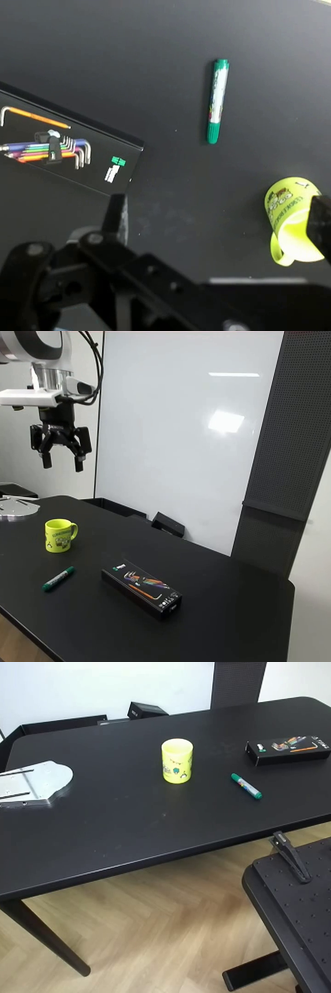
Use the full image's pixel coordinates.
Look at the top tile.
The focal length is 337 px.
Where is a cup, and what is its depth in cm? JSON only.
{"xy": [282, 202], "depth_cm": 48.1}
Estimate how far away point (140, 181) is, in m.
0.548
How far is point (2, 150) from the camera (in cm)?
51.2
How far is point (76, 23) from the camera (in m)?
0.458
